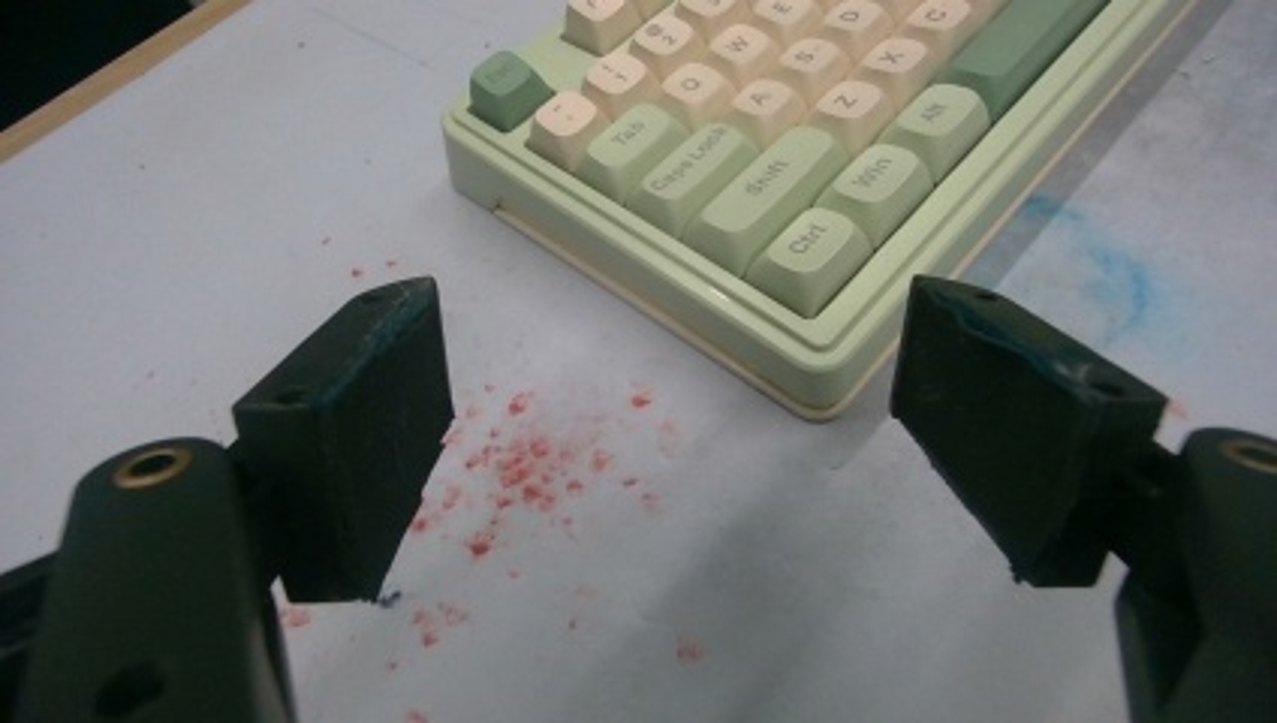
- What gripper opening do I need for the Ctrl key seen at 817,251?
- 2.2 cm
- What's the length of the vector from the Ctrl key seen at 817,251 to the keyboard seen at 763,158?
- 3.2 cm
